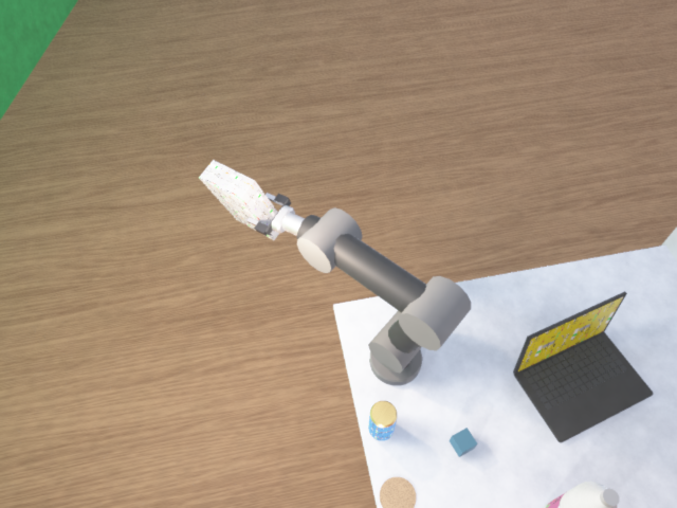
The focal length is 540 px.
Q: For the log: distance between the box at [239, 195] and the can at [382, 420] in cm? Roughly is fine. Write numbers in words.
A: sixty-four centimetres
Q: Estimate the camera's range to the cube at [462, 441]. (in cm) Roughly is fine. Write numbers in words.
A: one hundred thirty-four centimetres
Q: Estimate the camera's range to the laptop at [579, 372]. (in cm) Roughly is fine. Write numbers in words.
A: one hundred forty-seven centimetres
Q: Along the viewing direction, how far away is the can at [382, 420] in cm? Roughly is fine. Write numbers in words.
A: one hundred twenty-nine centimetres
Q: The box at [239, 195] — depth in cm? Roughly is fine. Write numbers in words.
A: one hundred thirty-three centimetres
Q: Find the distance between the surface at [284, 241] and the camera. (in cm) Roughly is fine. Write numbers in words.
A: two hundred eighty-seven centimetres
